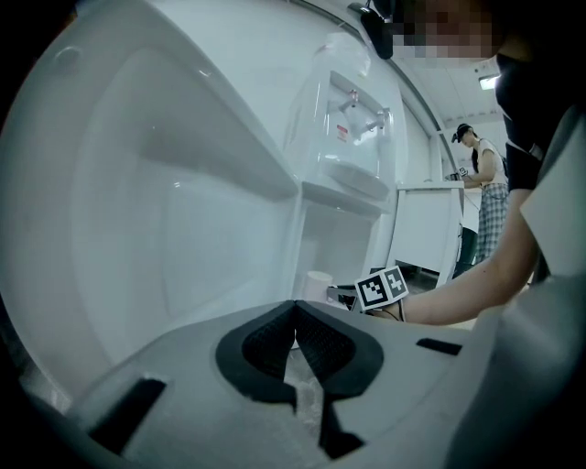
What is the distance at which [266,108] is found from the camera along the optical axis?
51.7 centimetres

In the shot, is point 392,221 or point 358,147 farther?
point 392,221

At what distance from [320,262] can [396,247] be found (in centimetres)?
81.3

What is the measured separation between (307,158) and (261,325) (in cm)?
26.6

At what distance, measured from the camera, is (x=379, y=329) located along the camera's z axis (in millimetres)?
61

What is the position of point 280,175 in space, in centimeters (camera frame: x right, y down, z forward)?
(-1.6, -7.9, 17.8)

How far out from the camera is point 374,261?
939 mm

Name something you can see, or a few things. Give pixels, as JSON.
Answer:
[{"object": "fridge door", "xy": [138, 202]}]

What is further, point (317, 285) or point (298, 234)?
point (317, 285)

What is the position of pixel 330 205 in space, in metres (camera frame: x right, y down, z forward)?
(0.088, -0.066, 0.316)

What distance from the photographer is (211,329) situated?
0.063 meters

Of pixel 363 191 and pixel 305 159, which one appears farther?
pixel 363 191

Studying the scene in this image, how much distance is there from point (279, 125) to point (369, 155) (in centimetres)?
45.3

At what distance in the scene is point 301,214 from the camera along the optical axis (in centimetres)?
27.4

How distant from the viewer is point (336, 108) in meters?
0.280

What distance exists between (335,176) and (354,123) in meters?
0.221

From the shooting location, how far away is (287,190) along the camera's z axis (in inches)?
9.04

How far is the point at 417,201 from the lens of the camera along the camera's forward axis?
0.806 meters
